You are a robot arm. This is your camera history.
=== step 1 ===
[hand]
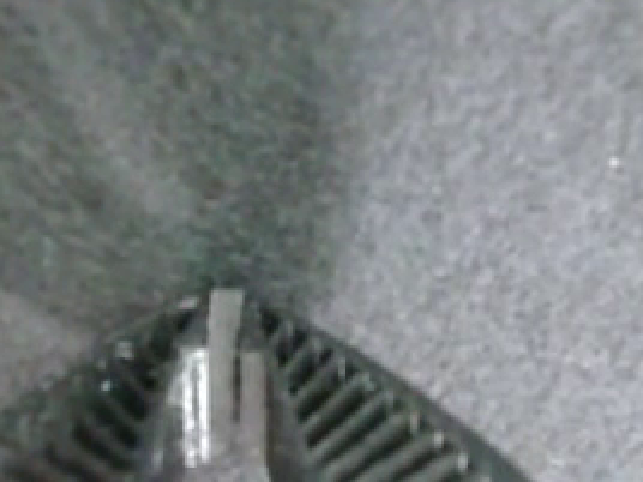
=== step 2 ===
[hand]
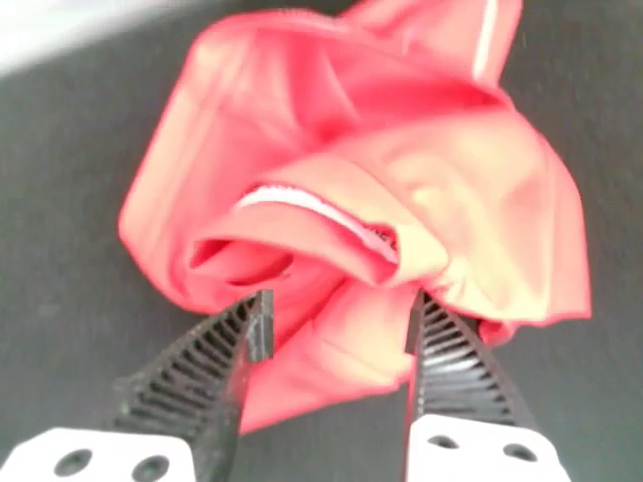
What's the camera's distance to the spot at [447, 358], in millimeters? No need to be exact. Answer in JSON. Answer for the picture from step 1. {"value_mm": 155}
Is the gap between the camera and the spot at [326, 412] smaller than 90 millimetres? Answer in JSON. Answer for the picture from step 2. {"value": false}
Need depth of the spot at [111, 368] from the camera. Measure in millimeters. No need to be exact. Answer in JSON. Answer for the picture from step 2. {"value_mm": 188}
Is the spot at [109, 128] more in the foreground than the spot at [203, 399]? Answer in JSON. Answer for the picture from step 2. {"value": false}
